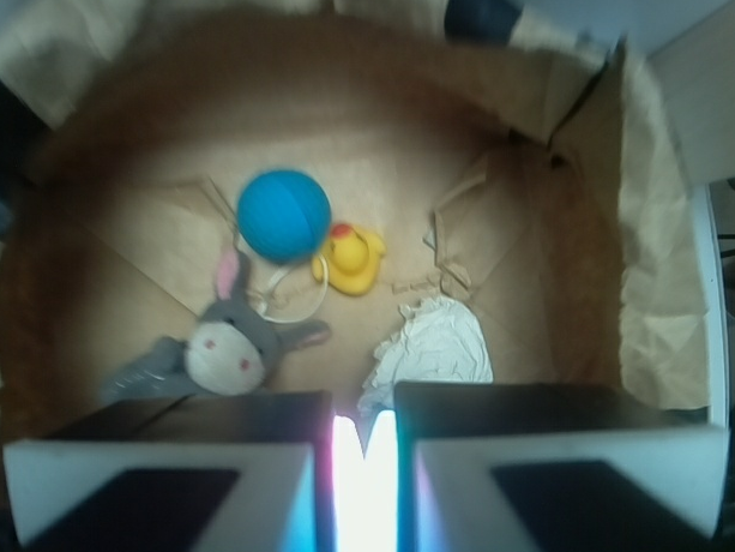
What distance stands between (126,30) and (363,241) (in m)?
0.113

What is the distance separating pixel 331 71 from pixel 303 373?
14.1 cm

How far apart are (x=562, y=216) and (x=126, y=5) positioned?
0.193 metres

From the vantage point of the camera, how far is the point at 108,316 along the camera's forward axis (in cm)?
17.7

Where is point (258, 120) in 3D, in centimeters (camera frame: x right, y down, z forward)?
(-5.1, -7.3, 18.3)

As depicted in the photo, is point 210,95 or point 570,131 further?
point 210,95

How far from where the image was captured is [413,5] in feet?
0.336

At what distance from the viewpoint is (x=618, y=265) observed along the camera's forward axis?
112 millimetres

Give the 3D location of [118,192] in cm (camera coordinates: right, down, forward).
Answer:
(-11.8, -4.0, 17.7)

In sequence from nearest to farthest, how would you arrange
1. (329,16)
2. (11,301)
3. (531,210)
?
(329,16) → (11,301) → (531,210)

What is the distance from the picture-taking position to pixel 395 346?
170 millimetres

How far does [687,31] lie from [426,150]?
5.68 inches

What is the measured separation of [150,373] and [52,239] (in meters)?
0.088

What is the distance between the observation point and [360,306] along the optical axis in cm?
19.8

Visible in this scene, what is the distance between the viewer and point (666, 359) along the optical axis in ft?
0.348

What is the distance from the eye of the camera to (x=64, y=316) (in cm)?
17.3

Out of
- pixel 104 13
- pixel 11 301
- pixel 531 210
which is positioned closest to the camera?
pixel 104 13

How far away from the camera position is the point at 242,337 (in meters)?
0.153

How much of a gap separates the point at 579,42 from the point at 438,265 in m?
0.123

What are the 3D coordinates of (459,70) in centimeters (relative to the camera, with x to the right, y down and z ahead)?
(3.2, -7.1, 13.6)

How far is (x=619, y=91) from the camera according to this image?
91 millimetres

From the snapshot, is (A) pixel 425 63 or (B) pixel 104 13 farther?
(A) pixel 425 63

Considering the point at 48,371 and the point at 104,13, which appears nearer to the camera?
the point at 104,13
